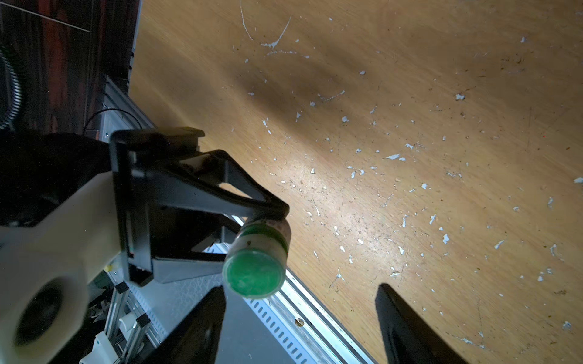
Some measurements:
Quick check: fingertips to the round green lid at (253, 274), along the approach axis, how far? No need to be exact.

1 cm

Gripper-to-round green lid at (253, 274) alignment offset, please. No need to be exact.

left by 2 cm and up by 0 cm

